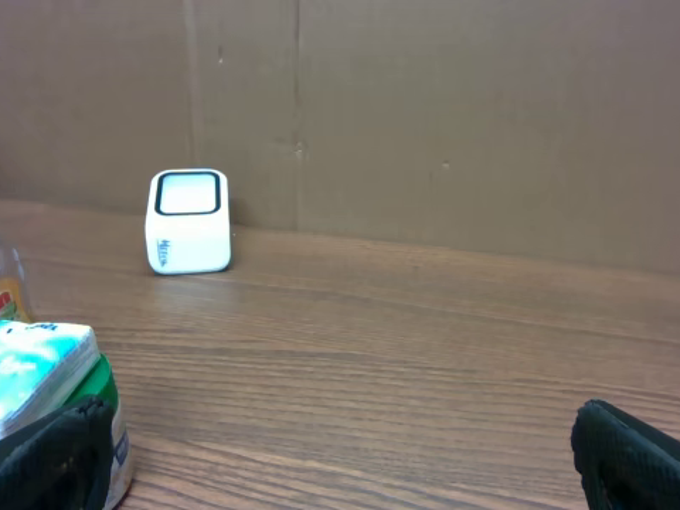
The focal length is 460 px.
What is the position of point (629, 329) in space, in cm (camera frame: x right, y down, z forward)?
(29.6, 7.6, 45.7)

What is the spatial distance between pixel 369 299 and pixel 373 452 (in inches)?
7.85

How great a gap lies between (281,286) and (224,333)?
0.10 m

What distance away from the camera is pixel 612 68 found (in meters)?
0.49

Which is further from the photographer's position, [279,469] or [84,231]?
[84,231]

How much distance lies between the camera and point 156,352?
0.40 m

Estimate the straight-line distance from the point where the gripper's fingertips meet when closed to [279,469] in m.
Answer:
0.23

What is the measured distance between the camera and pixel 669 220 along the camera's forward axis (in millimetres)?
544

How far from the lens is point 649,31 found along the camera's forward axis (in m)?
0.47

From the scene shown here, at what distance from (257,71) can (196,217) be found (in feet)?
0.67

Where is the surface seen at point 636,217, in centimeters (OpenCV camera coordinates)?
(36.6, -4.6, 55.1)

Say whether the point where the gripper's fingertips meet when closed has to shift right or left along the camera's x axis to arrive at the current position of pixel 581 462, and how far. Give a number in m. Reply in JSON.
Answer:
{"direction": "right", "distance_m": 0.046}

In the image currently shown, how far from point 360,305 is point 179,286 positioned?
197 mm

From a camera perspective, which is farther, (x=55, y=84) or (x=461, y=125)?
(x=55, y=84)

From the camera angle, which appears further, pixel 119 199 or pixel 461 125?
pixel 119 199

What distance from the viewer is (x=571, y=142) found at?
0.53m

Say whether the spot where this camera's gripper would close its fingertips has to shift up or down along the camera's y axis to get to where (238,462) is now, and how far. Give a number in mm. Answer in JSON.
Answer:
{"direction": "down", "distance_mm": 101}

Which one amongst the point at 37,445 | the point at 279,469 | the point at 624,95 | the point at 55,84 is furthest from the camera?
the point at 55,84

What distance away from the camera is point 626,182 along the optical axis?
53.6 cm

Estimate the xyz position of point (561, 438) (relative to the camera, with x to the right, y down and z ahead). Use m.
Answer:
(0.161, 0.133, 0.327)

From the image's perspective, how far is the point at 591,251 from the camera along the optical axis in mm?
580

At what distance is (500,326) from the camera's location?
17.91 inches

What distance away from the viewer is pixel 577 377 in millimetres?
387

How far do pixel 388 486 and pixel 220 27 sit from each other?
534 mm

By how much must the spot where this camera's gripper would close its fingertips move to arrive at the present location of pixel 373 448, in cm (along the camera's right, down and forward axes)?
(2.0, 9.8, 22.0)

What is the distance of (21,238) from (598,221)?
0.73 m

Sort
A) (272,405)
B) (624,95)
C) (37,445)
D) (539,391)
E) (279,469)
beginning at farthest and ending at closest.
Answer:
(624,95), (539,391), (272,405), (279,469), (37,445)
